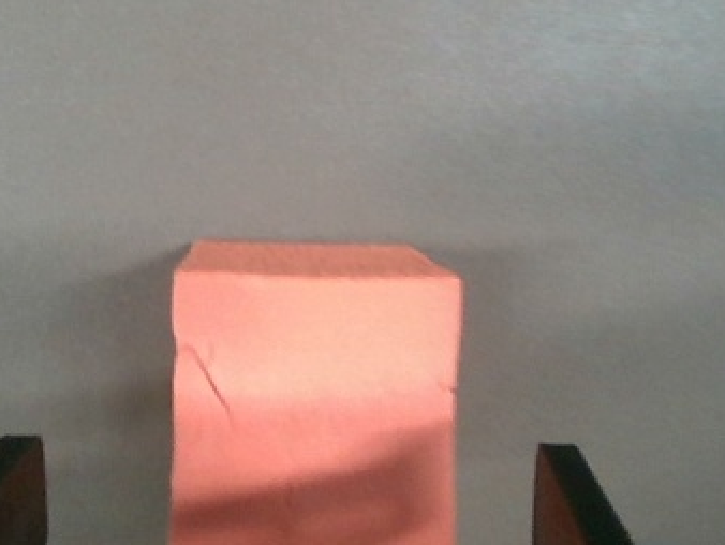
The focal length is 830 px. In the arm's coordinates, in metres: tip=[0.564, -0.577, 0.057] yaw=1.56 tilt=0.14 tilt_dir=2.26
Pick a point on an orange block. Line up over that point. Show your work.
Orange block: pixel (316, 350)
Spot straight below the gripper: (291, 491)
Error right in the image ≈ 0.005 m
Error up in the image ≈ 0.028 m
Image right, in the arm's axes = (cos(yaw), sin(yaw)) = (cos(1.56), sin(1.56)) = (0.011, 1.000)
Image up, in the arm's axes = (-sin(yaw), cos(yaw)) = (-1.000, 0.011)
Move = error right * image right + error up * image up = 0.005 * (0.011, 1.000) + 0.028 * (-1.000, 0.011) = (-0.028, 0.005) m
Goal = tip + move = (0.564, -0.577) + (-0.028, 0.005) = (0.536, -0.572) m
Distance to move = sqrt((-0.028)^2 + 0.005^2) = 0.028 m
Lined up before moving (within 0.02 m)? 0.028 >= 0.02, so no
